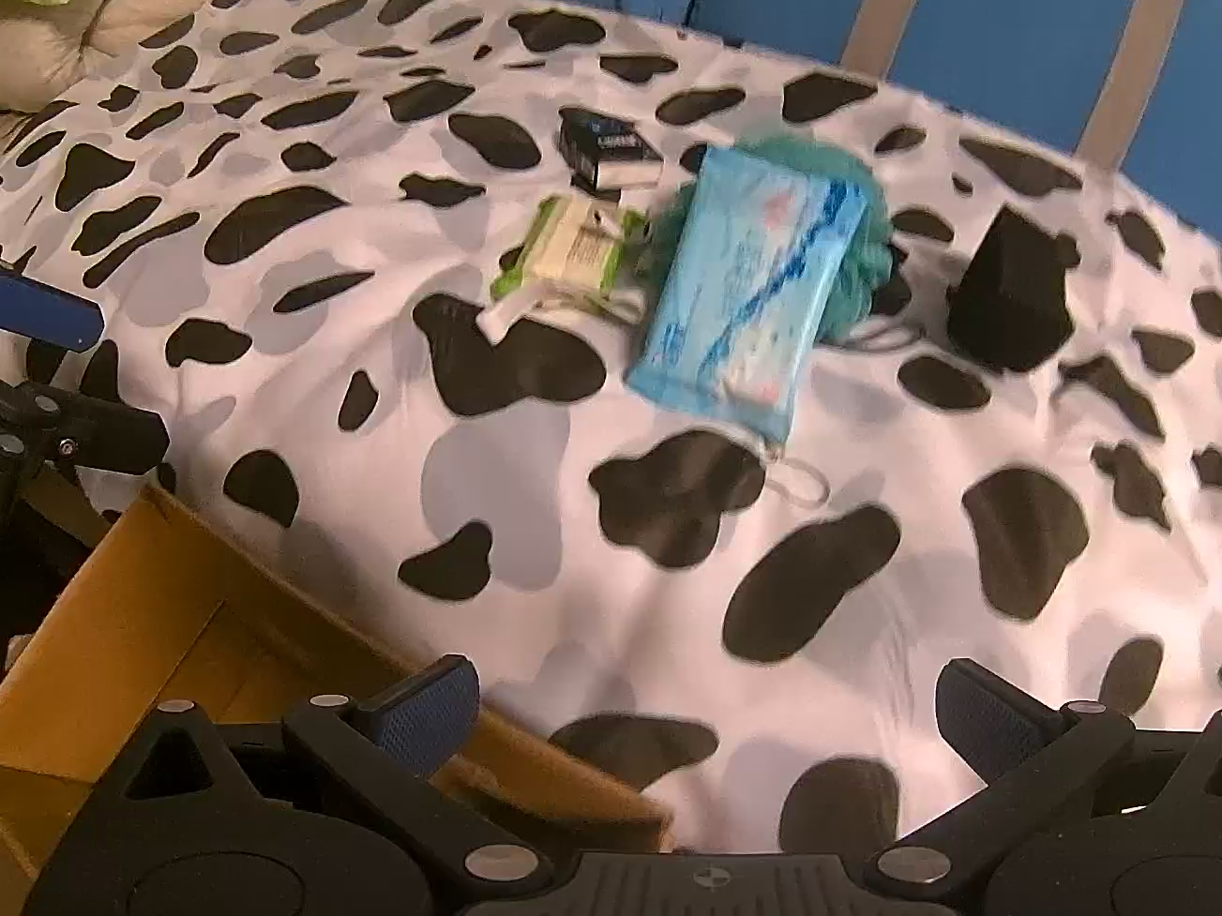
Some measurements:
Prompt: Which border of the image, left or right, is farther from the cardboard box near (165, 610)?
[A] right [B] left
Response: [A] right

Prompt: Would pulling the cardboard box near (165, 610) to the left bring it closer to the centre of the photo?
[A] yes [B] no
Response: [B] no

